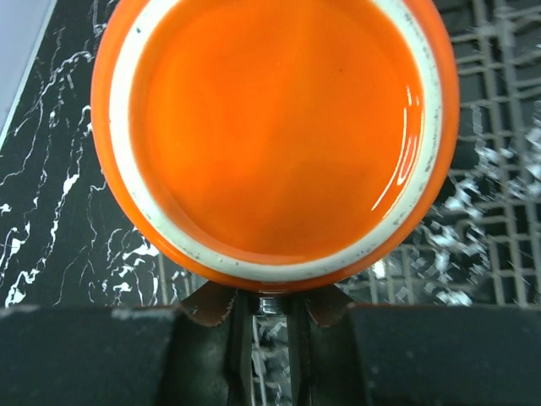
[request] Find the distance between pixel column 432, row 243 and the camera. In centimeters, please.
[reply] Roughly 29.1 centimeters from the viewpoint.
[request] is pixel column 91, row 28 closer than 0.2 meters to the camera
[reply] No.
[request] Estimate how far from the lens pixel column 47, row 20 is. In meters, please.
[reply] The camera is 0.388 meters from pixel column 47, row 20.
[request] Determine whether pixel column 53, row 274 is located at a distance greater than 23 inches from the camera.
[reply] No.
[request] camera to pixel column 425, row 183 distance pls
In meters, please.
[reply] 0.083 meters or so.
